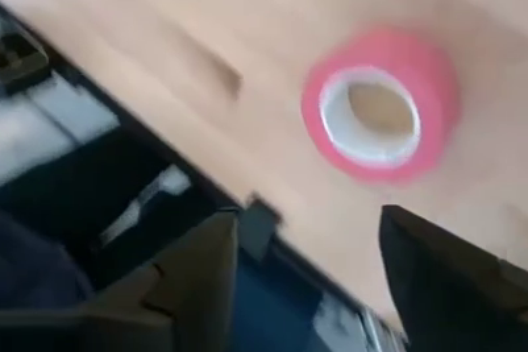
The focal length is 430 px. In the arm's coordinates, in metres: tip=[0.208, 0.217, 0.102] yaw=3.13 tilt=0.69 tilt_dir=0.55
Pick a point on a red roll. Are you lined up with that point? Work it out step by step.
Red roll: at (379, 107)
Spot straight below the gripper: (418, 89)
Gap right in the image: about -0.022 m
Gap up in the image: about -0.030 m
Image right, in the arm's axes = (cos(yaw), sin(yaw)) = (cos(3.13), sin(3.13)) = (-1.000, 0.012)
Image up, in the arm's axes = (-sin(yaw), cos(yaw)) = (-0.012, -1.000)
Move = gap right * image right + gap up * image up = -0.022 * (-1.000, 0.012) + (-0.030) * (-0.012, -1.000) = (0.022, 0.030) m
Target = tip + move = (0.208, 0.217) + (0.022, 0.030) = (0.230, 0.247) m
Distance to move = sqrt(0.022^2 + 0.030^2) = 0.037 m
Lined up (within 0.02 m)? 0.037 >= 0.02, so no
